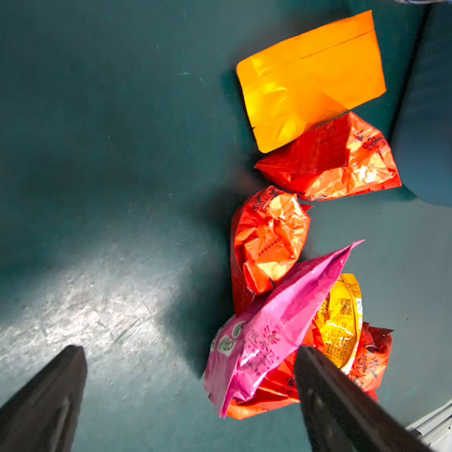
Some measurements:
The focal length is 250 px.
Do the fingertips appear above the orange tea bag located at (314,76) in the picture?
No
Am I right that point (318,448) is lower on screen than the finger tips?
Yes
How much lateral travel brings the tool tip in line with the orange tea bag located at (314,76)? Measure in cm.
Right: 7.8 cm
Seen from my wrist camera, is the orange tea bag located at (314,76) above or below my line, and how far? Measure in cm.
Up: 9.2 cm
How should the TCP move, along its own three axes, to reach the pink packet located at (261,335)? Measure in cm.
Right: 4.0 cm, down: 3.4 cm, forward: 4.1 cm
